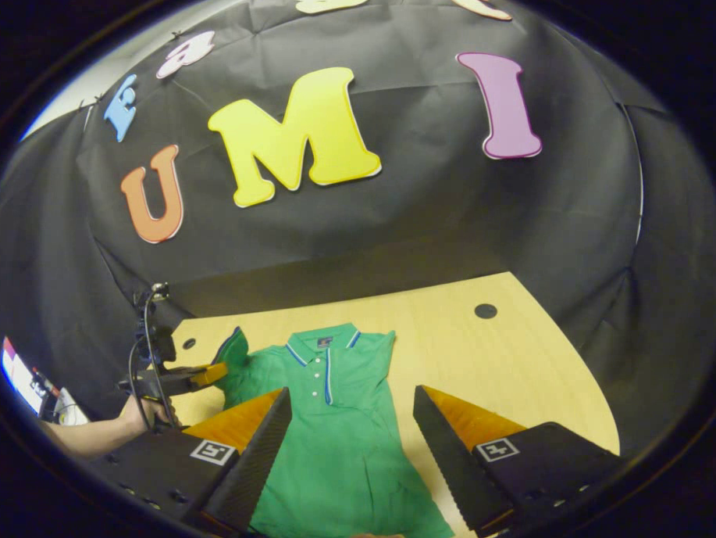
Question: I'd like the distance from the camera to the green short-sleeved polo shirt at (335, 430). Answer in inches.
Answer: 13.0

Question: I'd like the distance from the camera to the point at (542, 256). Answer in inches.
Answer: 21.3

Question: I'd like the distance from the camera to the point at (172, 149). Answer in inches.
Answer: 17.9

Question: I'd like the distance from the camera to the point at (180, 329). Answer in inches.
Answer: 27.0

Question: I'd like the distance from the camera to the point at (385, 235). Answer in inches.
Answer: 21.6

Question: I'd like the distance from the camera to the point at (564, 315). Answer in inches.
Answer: 23.4

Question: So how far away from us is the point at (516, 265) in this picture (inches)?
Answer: 23.3

